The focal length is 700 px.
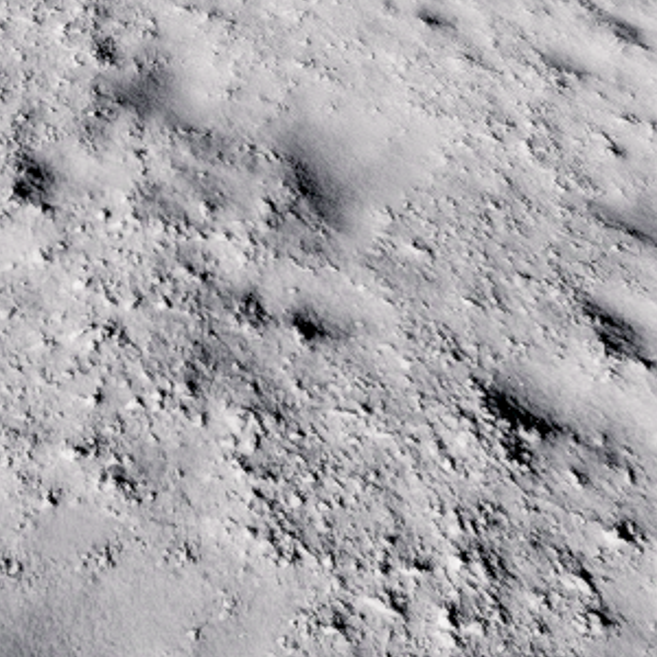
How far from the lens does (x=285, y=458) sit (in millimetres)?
3736

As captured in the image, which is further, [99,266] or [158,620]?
[99,266]

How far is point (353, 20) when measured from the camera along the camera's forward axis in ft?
23.0

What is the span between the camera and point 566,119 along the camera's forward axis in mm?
6275

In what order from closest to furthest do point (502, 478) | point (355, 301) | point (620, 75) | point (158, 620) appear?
point (158, 620)
point (502, 478)
point (355, 301)
point (620, 75)

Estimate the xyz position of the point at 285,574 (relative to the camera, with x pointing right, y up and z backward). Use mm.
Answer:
(-201, -1202, -3297)

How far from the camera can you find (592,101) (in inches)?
255

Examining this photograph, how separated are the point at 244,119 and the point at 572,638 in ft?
14.9

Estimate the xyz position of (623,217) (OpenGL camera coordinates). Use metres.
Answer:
(2.31, 0.84, -5.46)

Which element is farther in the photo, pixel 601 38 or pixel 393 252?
pixel 601 38

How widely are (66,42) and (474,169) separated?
365 cm

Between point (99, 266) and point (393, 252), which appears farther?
point (393, 252)

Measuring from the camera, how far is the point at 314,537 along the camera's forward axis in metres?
3.43

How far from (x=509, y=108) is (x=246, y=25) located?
253cm

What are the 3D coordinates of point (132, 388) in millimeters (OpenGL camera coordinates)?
(-1096, -360, -3998)

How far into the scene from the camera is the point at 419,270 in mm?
4845

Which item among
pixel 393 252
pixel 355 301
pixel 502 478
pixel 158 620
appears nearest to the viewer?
pixel 158 620

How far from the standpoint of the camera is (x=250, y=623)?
3119 mm

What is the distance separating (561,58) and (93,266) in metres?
4.89

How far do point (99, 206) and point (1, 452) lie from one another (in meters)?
2.00

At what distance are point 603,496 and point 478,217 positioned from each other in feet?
7.85

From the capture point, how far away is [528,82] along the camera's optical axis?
6.59 m

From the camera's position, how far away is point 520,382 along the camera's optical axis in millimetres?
4231
